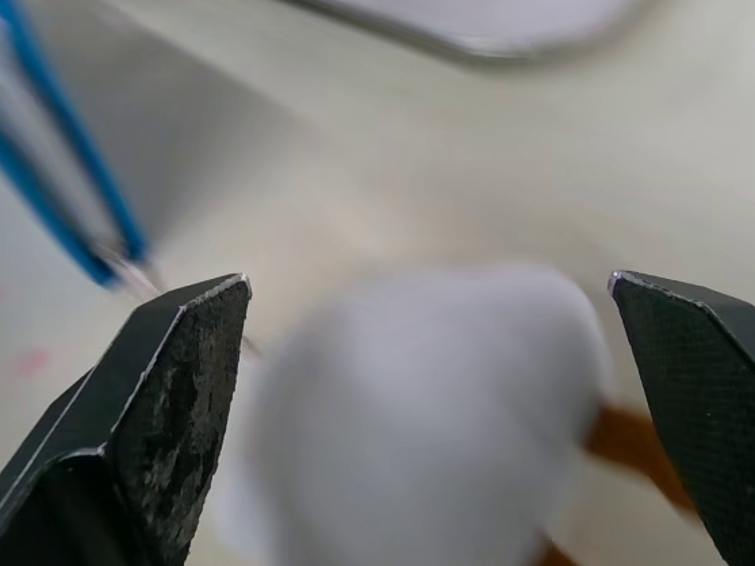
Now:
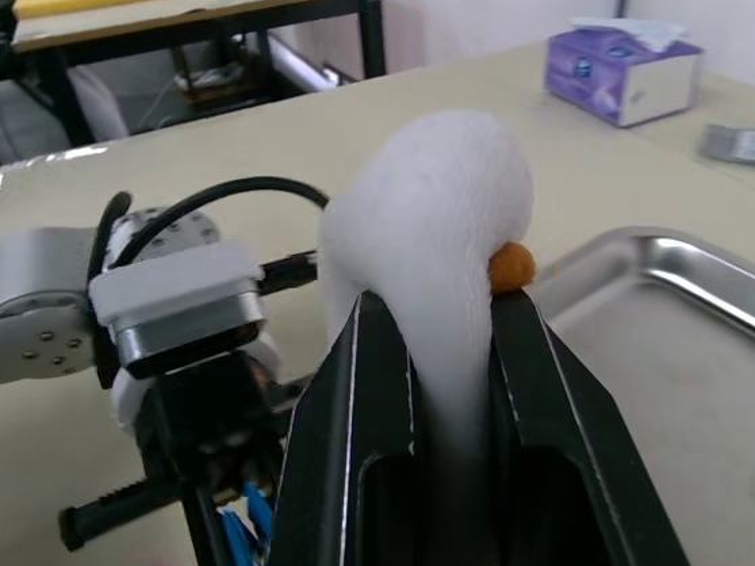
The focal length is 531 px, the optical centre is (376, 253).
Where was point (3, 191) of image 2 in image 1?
out of view
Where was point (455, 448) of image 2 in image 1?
moved
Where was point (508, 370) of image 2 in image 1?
on the gripper
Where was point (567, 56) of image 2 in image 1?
out of view
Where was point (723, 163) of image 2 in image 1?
out of view
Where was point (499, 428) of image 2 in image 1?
on the gripper
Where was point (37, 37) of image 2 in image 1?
out of view
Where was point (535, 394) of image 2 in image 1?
on the gripper
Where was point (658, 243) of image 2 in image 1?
out of view
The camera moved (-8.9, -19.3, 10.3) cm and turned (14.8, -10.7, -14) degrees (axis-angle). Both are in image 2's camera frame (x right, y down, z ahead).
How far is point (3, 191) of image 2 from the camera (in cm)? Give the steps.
Match in image 1: out of view, so can't triangulate
Depth by eye ≈ 55.7 cm
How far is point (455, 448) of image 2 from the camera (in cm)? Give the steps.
Match in image 1: it moved, so can't triangulate
Depth by eye ≈ 6.6 cm
